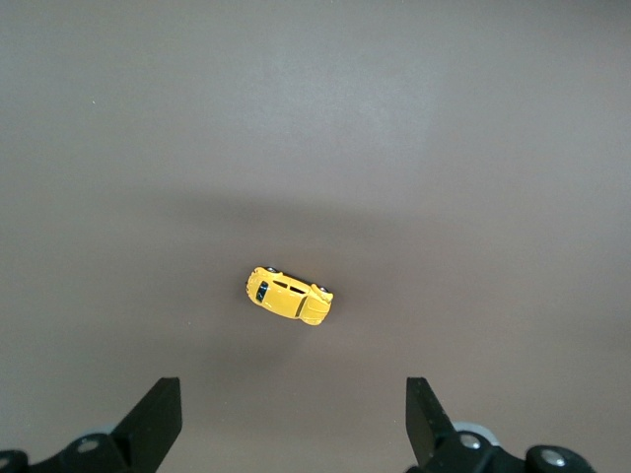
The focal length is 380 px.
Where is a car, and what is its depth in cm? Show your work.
Location: (290, 296)
Edges: (246, 281), (328, 311)
Apparent span = √((328 - 246)² + (311 - 281)²) = 87 px
Actual span ≈ 10.6 cm
Distance = focal length × actual span / apparent span = 380 × 10.6 / 87 = 46.3 cm
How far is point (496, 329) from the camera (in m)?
0.502
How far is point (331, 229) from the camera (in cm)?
46.7
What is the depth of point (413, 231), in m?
0.469
